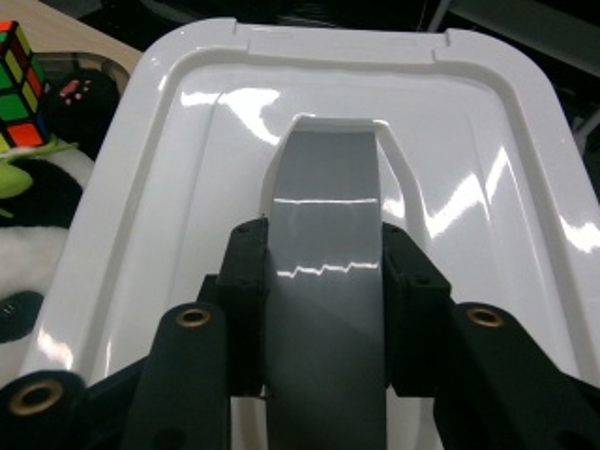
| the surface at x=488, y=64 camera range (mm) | 173 |
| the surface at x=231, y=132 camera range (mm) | 162 |
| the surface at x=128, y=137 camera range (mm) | 151 |
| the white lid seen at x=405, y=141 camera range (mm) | 159 |
